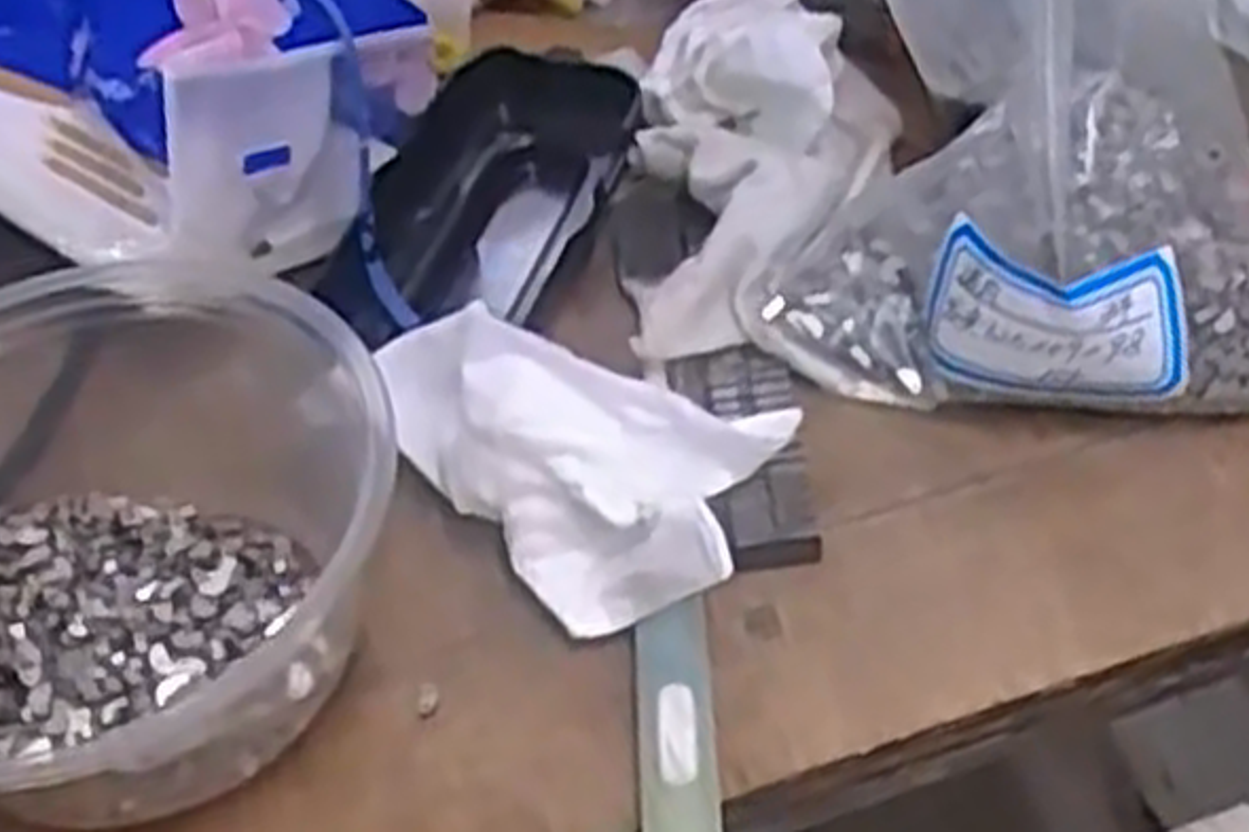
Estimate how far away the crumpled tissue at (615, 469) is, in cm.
33.1
